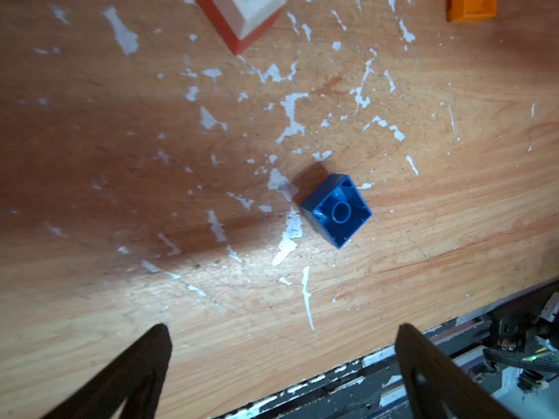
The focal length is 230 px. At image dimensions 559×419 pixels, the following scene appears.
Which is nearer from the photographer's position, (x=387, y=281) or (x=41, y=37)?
(x=41, y=37)

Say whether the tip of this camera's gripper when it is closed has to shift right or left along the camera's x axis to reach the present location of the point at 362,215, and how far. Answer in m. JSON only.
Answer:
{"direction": "right", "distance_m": 0.053}

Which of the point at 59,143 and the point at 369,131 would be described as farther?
the point at 369,131

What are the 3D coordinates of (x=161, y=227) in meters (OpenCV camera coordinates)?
(-0.068, 0.010, 0.136)

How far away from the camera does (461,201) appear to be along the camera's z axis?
8.19 inches

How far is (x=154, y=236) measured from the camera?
0.446 feet

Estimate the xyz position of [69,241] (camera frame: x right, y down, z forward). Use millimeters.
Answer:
(-109, 16, 124)

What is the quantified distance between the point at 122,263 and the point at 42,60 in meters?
0.10

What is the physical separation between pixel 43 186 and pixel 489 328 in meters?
0.40

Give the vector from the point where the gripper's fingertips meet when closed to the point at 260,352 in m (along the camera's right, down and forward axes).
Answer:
(-0.014, 0.048, 0.075)

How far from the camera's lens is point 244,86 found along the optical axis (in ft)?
0.45

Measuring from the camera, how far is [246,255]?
0.15 meters

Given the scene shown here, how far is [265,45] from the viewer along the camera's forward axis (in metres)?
0.14

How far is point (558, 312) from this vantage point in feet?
0.87

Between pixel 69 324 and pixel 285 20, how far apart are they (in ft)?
0.66

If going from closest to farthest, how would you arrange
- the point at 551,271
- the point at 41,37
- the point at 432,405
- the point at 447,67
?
the point at 432,405 < the point at 41,37 < the point at 447,67 < the point at 551,271

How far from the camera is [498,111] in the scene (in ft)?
0.67

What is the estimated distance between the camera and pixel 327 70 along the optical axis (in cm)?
15.0

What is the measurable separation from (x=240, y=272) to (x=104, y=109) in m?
0.11

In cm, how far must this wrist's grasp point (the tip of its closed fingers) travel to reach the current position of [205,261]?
7.1

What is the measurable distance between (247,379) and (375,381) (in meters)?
0.12

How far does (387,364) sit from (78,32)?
0.31 m

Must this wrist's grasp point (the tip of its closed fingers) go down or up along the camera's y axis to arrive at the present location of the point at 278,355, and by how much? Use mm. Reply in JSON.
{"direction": "down", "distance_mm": 53}

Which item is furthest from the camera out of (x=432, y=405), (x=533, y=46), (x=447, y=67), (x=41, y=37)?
(x=533, y=46)

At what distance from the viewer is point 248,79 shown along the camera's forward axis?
0.447 feet

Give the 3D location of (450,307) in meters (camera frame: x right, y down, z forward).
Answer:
(0.165, 0.089, 0.228)

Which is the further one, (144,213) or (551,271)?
(551,271)
